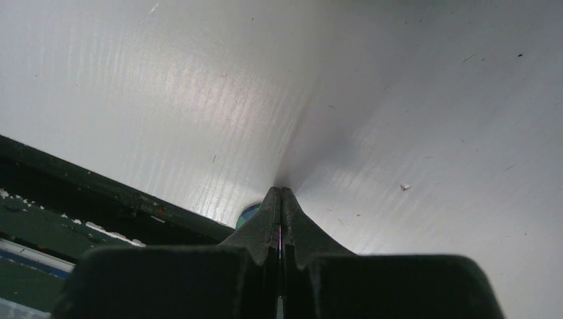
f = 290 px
1. How far does the camera sit from the surface at (339, 234)?
162mm.
2. How far does the surface at (322, 27) lie from the point of view of this shot?
110mm.
3. How far would I have to move to get from the surface at (446, 72) to the surface at (322, 27) in a straight line?
53mm.
4. Give me the range from the camera to the surface at (397, 107).
122mm.
5. What's the range from the camera to the surface at (510, 119)?
120mm.
6. Determine the distance from the surface at (510, 119) to the surface at (397, 107).
48mm.
7. how far is the surface at (261, 18) from the surface at (183, 40) in real life
34mm.
